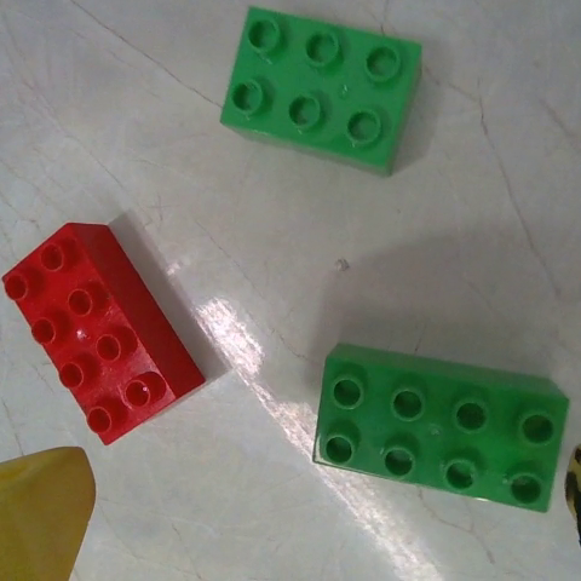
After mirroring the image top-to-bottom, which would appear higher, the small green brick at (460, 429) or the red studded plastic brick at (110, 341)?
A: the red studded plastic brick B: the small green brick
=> B
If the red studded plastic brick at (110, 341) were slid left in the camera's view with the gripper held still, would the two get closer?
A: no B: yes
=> A
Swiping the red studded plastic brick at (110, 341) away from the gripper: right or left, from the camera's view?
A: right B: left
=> B
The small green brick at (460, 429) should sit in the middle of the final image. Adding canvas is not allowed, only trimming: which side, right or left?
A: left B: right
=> A
